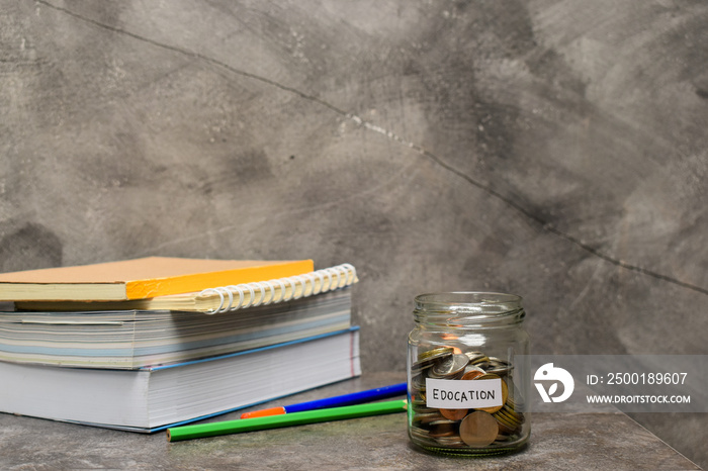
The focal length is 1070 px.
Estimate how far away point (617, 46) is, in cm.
82.9
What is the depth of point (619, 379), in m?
0.844
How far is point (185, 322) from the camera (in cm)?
65.7
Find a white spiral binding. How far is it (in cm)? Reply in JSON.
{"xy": [284, 296], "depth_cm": 69.8}
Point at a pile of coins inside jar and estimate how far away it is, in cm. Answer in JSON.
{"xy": [462, 419], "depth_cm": 58.3}
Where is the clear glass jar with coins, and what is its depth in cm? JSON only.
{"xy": [468, 373], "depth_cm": 58.3}
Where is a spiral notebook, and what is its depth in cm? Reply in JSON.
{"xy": [220, 293], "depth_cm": 64.1}
